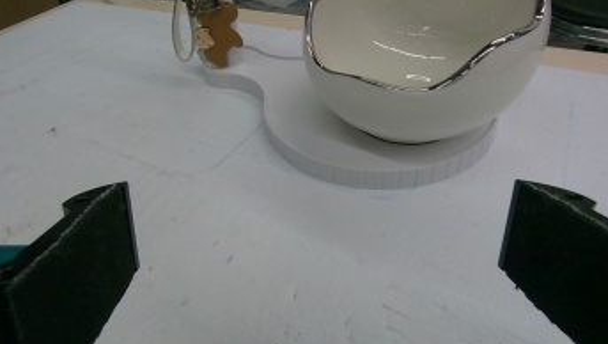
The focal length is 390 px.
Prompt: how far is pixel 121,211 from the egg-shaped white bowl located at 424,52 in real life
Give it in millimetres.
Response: 250 millimetres

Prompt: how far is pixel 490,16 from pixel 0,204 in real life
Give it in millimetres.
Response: 337 millimetres

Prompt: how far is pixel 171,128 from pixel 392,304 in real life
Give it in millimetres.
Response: 211 millimetres

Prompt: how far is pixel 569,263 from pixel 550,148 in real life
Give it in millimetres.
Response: 210 millimetres

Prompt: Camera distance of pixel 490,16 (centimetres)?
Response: 24.1 centimetres

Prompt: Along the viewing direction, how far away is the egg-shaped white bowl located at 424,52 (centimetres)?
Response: 27.9 centimetres

